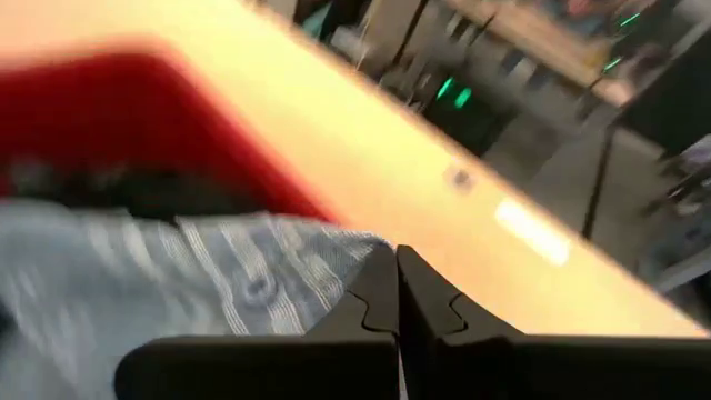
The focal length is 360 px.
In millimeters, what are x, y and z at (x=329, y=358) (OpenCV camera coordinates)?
(-3, 15, 34)

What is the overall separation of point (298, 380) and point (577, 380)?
1.07 inches

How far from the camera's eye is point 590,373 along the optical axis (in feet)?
0.11

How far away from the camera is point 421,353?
7.2cm

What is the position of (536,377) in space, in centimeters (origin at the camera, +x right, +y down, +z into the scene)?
(1.7, 1.7, 3.5)

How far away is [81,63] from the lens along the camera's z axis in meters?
0.38

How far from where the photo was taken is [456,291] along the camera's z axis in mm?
74

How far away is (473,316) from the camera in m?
0.06

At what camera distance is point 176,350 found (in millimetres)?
34

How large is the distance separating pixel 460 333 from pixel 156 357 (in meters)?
0.04

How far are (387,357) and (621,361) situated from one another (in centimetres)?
2.2

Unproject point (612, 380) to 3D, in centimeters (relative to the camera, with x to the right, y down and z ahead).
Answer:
(2.5, 1.7, 3.5)

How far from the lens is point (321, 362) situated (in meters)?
0.03

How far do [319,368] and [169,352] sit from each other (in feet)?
0.05

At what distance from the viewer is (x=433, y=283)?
78mm

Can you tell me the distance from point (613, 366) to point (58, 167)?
545 millimetres

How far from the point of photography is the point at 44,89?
368 mm
